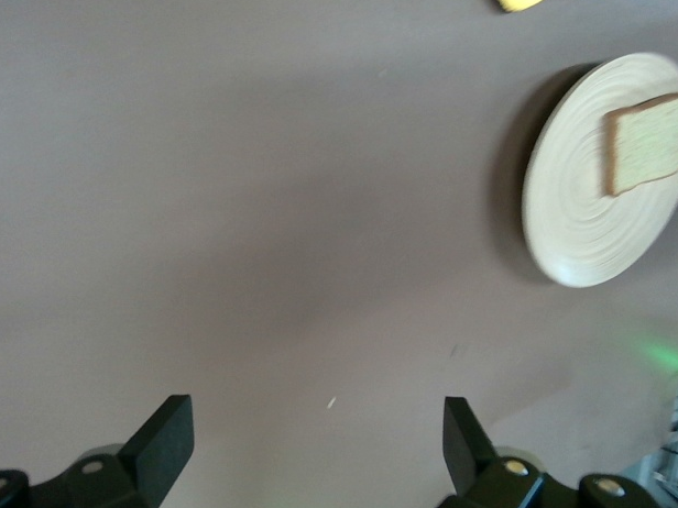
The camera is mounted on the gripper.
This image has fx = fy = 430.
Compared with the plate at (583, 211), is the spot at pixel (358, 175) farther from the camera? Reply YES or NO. NO
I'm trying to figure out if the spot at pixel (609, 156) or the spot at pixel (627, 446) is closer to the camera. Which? spot at pixel (609, 156)
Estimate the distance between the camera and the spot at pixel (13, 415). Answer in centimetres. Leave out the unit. 39.5
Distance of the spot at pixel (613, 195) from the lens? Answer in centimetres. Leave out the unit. 57.9
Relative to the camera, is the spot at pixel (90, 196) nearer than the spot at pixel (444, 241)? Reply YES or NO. YES
